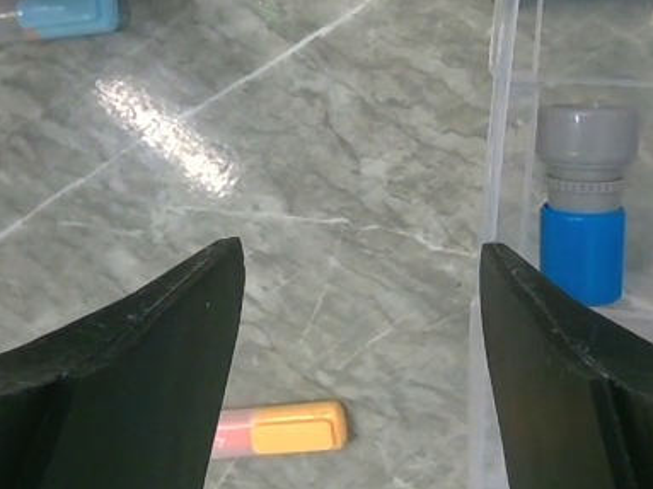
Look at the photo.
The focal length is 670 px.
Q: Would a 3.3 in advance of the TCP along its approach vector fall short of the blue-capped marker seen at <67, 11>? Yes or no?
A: Yes
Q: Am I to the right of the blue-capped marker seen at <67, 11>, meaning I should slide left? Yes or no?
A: Yes
